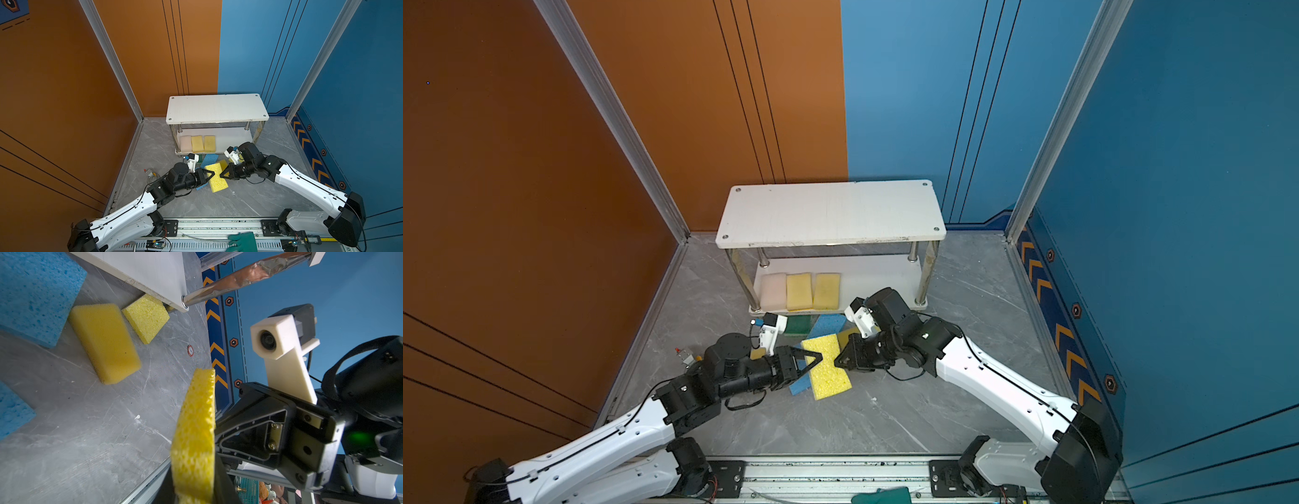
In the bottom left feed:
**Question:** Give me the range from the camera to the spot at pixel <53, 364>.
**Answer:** 7.2 inches.

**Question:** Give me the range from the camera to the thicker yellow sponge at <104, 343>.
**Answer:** 8.6 inches.

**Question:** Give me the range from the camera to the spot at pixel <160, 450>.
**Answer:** 13.3 inches.

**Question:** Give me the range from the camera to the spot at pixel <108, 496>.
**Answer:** 9.0 inches.

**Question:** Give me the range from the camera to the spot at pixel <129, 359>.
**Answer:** 10.0 inches.

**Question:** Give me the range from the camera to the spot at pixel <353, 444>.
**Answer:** 6.9 inches.

